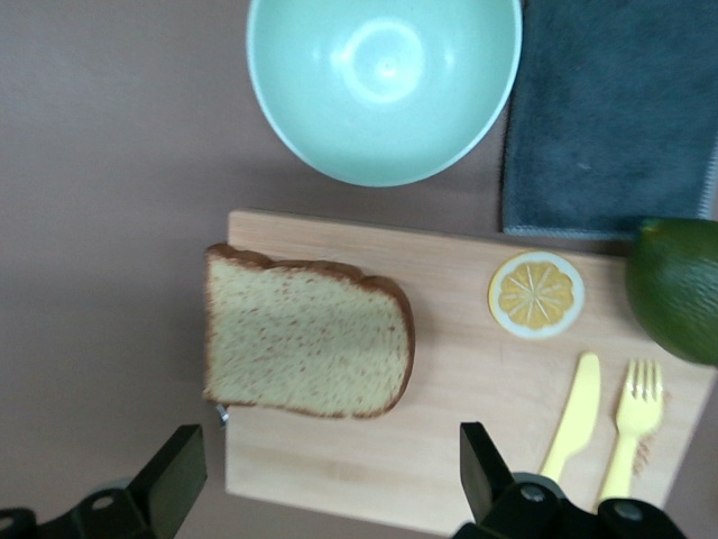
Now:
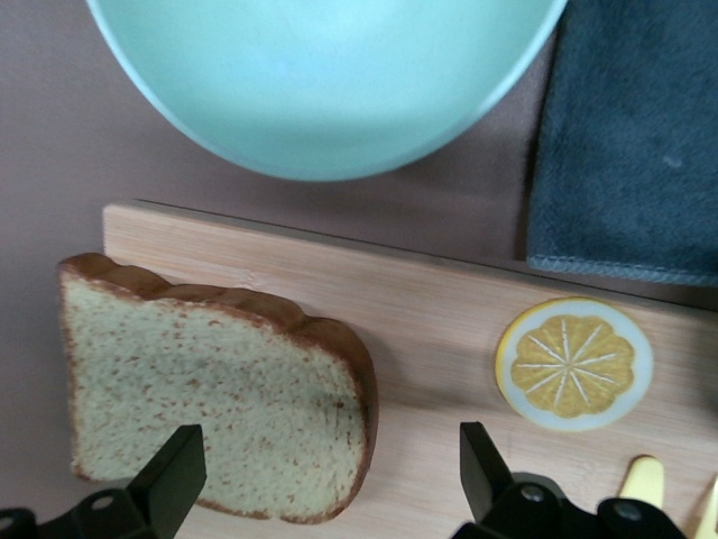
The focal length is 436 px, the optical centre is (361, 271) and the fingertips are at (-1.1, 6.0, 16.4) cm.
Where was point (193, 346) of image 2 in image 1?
[295, 297]
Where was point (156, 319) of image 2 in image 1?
[271, 281]
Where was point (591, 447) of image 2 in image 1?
[553, 349]
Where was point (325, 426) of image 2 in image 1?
[383, 345]
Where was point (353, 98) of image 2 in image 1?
[393, 137]
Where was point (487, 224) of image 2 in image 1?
[477, 210]
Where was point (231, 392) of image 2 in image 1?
[320, 327]
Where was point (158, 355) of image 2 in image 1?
[271, 306]
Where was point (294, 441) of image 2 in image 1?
[362, 358]
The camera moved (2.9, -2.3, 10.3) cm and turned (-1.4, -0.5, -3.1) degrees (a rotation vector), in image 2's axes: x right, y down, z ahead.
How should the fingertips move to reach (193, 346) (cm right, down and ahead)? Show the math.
In image 1: (295, 297)
Lens distortion: small
With the camera's turn undone = (295, 297) rotated by (1.4, 0.5, 3.1) degrees = (298, 283)
Disparity in x = 298 − 193 = 105 px
Pixels from centre = 298 − 361 = -63 px
Depth = (focal length × move right − pixels from centre × move ahead) / disparity = (436 × 2.9 − (-63) × 10.3) / 105 = (1264.4 − (-648.9)) / 105 = 1913.3 / 105 = 18.2 cm
Right of the camera = (x − centre x) × depth / focal length = (193 − 361) × 18.2 / 436 = -7.0 cm
Down from the camera = (y − centre y) × depth / focal length = (346 − 271) × 18.2 / 436 = 3.1 cm
Offset = (right, down, depth) − fingertips = (-7.0, 3.1, 18.2) − (-1.1, 6.0, 16.4) = (-5.9, -2.9, 1.8) cm
Would closing now pinch that exact spot? no
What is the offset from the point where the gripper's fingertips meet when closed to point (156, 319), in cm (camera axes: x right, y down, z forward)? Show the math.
In image 1: (271, 281)
Lens distortion: small
With the camera's turn undone = (271, 281) rotated by (1.4, 0.5, 3.1) degrees = (275, 266)
Disparity in x = 275 − 156 = 119 px
Pixels from centre = 275 − 361 = -86 px
Depth = (focal length × move right − pixels from centre × move ahead) / disparity = (436 × 2.9 − (-86) × 10.3) / 119 = (1264.4 − (-885.8)) / 119 = 2150.2 / 119 = 18.1 cm
Right of the camera = (x − centre x) × depth / focal length = (156 − 361) × 18.1 / 436 = -8.5 cm
Down from the camera = (y − centre y) × depth / focal length = (319 − 271) × 18.1 / 436 = 2.0 cm
Offset = (right, down, depth) − fingertips = (-8.5, 2.0, 18.1) − (-1.1, 6.0, 16.4) = (-7.4, -4.0, 1.7) cm
Would closing now pinch that exact spot? no
